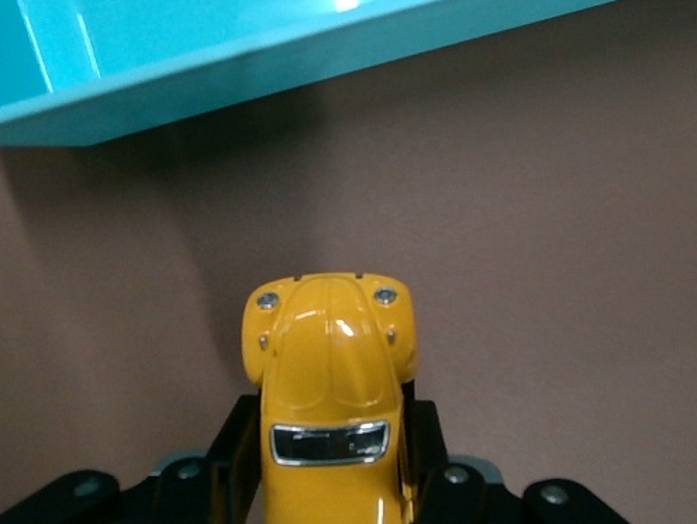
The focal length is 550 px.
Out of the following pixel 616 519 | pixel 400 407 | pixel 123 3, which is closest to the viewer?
pixel 616 519

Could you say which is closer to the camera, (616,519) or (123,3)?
(616,519)

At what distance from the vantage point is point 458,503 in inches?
4.24

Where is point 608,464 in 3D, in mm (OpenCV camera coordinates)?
(124, 96, 257)

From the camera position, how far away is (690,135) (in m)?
0.24

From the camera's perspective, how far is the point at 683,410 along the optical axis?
0.26m

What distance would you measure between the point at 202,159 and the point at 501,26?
0.14 m

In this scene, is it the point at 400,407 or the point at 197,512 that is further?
the point at 400,407

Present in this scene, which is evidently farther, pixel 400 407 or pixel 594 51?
pixel 594 51

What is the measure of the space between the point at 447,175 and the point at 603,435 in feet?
0.47

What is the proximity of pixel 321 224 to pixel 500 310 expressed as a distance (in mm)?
89

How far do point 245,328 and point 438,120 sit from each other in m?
0.13

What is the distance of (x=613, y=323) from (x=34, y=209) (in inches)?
10.26

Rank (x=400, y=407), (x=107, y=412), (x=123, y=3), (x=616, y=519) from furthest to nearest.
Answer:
(x=107, y=412), (x=123, y=3), (x=400, y=407), (x=616, y=519)

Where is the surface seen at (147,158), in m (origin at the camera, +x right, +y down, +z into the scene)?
(-0.085, -0.044, 0.233)

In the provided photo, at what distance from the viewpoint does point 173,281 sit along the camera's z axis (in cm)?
23.9

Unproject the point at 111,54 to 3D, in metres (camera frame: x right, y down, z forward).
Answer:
(-0.099, -0.087, 0.227)

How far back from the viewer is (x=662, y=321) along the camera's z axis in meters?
0.25

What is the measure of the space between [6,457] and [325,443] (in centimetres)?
18.5

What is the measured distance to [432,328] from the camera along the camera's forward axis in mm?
246

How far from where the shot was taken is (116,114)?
175 millimetres

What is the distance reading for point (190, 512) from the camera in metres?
0.10

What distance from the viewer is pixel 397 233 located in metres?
0.24
